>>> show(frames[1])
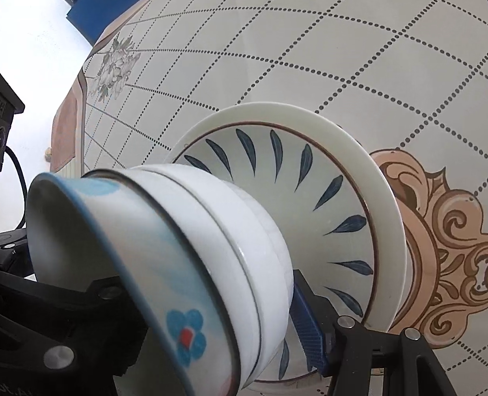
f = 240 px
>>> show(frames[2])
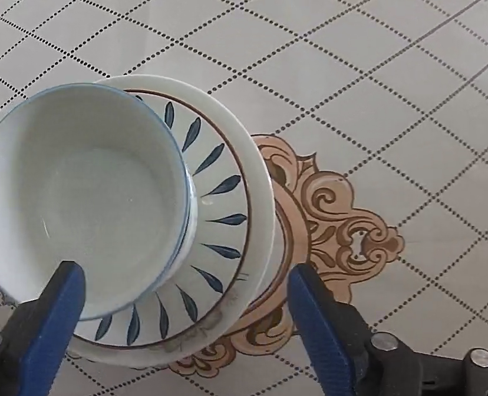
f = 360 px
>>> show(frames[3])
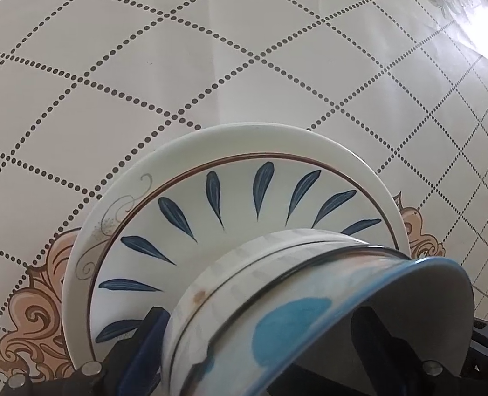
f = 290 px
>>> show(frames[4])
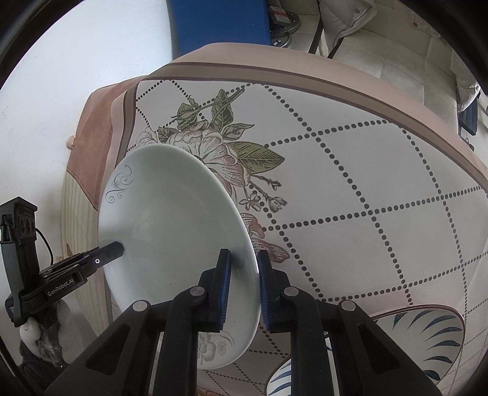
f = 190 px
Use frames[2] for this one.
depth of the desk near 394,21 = 0.281 metres
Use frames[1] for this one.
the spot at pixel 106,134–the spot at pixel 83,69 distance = 0.222 metres
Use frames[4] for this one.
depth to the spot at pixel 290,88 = 0.115 metres
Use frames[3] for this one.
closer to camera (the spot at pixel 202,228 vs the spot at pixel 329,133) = the spot at pixel 202,228
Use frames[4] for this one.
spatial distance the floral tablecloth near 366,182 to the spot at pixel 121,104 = 0.281 metres
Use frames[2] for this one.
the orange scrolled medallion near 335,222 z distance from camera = 0.271 metres
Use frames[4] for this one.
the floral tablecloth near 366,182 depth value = 0.098 metres
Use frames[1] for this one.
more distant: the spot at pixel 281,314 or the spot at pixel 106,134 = the spot at pixel 106,134
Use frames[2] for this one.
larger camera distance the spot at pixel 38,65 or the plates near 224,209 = the spot at pixel 38,65
